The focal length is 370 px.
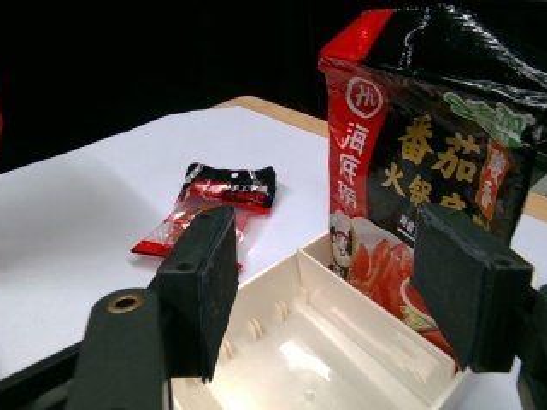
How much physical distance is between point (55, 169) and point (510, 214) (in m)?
0.567

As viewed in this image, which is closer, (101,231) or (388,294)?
(388,294)

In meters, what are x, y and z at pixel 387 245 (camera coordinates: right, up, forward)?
(0.068, -0.024, 0.219)

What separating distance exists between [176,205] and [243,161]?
0.131 meters

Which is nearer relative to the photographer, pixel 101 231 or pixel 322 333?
pixel 322 333

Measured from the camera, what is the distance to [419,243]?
9.4 cm

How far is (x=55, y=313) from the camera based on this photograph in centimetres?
32.4

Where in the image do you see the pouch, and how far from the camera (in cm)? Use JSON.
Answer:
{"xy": [429, 128], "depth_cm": 17.7}

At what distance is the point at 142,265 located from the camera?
1.189ft

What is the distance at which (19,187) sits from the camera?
507 millimetres

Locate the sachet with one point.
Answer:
[224,199]

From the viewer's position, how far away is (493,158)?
14.3 centimetres

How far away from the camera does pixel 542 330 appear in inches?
2.32

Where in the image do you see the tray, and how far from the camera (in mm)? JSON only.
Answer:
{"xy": [310, 340], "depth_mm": 269}

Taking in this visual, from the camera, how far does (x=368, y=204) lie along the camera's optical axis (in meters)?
0.230

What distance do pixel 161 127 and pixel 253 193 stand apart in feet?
0.946

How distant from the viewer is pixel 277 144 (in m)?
0.544

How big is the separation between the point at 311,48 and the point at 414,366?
152.4cm

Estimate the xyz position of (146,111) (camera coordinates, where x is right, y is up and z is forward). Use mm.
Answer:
(-463, 341, 1381)
